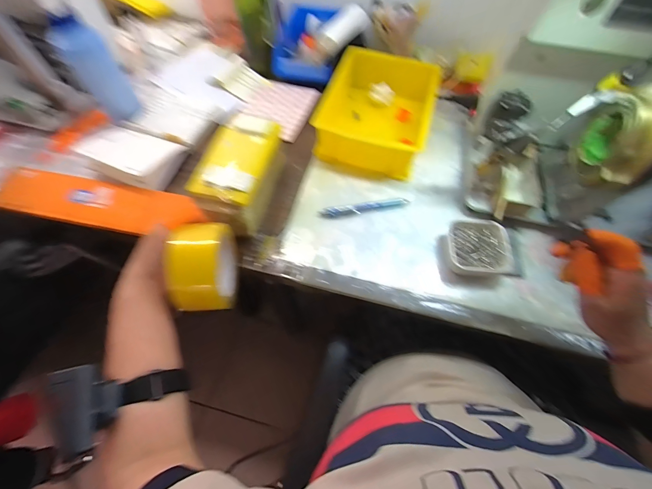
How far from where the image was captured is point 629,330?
282 mm

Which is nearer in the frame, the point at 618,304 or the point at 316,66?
the point at 618,304

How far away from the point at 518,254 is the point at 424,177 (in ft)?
0.63

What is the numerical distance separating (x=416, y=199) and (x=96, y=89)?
576 millimetres

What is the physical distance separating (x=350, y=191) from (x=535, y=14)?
324 mm

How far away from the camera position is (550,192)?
0.45 metres

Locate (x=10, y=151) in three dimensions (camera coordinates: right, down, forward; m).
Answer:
(-0.542, -0.160, 0.506)

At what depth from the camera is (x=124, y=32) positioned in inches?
23.43

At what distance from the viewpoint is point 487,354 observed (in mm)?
470

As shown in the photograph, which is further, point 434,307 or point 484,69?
point 484,69

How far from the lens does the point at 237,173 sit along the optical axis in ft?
1.27

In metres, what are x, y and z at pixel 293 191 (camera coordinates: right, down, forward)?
(-0.053, -0.087, 0.485)

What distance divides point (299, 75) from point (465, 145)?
0.35 metres

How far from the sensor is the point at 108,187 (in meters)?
0.48

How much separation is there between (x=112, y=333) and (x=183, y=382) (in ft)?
0.29

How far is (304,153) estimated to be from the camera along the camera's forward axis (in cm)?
52.1

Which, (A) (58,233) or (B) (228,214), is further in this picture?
(A) (58,233)

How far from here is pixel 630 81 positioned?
1.088 ft

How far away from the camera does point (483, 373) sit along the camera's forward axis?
387 mm

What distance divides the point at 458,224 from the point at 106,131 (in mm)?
625

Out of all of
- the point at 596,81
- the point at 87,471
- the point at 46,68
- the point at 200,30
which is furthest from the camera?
the point at 200,30

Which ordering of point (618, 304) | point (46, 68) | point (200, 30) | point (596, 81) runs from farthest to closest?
point (200, 30)
point (46, 68)
point (596, 81)
point (618, 304)

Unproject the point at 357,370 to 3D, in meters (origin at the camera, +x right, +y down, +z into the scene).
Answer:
(0.053, 0.207, 0.485)
